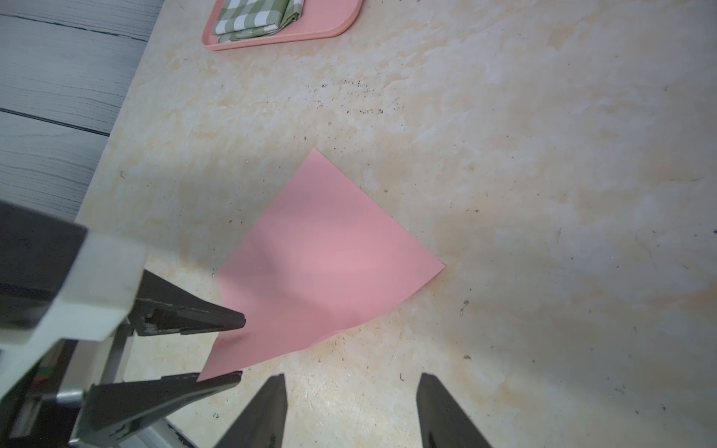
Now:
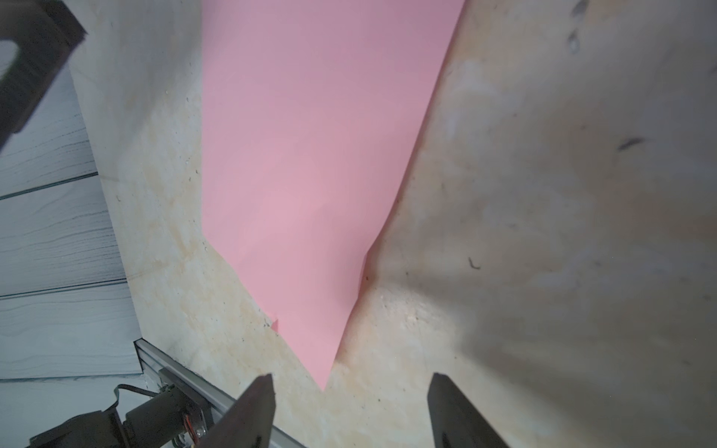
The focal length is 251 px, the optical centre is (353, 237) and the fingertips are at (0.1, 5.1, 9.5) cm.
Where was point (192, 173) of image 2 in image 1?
[236, 220]
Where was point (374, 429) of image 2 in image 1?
out of view
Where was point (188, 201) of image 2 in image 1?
[217, 233]
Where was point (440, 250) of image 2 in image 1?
[389, 363]
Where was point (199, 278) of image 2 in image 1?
[188, 289]
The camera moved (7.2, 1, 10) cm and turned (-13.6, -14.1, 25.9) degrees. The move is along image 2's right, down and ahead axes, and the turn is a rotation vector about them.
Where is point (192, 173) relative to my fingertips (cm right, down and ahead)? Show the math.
In image 1: (236, 220)
Lens distortion: small
Corrected for the turn = (236, 220) rotated by (13.6, 14.1, -25.9) degrees = (293, 201)
Parallax in x = 293 - 192 = 101 px
Pixels from centre = 293 - 353 = -60 px
Depth = (focal length * move right - pixels from centre * move ahead) / parallax = (251 * 7.2 - (-60) * 10) / 101 = (1807.2 - (-600)) / 101 = 2407.2 / 101 = 23.8 cm
Right of the camera: about -15.2 cm
Down from the camera: about -5.7 cm
From the fingertips = (right, down, depth) - fingertips = (-15.2, -5.7, 23.8) - (0.1, 5.1, 9.5) = (-15.3, -10.8, 14.3) cm
Between the fingers? no
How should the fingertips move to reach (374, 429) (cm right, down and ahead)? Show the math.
In image 1: out of view, so can't triangulate
Depth: about 14.8 cm
Right of the camera: about 1.2 cm
Down from the camera: about 10.6 cm
From the fingertips = (right, down, depth) - fingertips = (1.2, 10.6, 14.8) - (0.1, 5.1, 9.5) = (1.1, 5.5, 5.3) cm
Between the fingers? no
